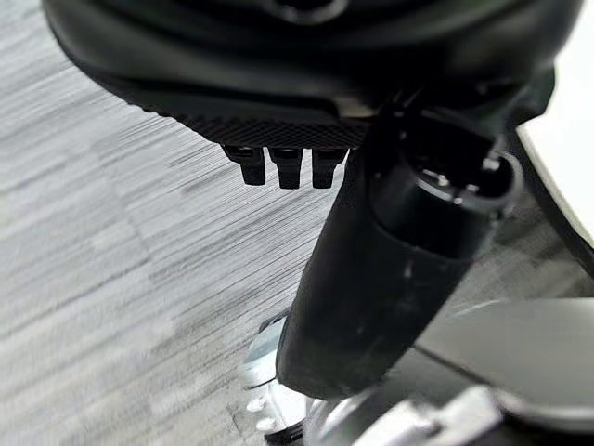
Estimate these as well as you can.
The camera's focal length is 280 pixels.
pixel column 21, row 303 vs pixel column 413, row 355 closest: Pixel column 413, row 355.
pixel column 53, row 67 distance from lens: 664mm.
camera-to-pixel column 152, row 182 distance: 618mm.
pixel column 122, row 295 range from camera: 564mm.
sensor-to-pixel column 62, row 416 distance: 509mm.
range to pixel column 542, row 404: 68mm.
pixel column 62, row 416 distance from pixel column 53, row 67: 770mm.
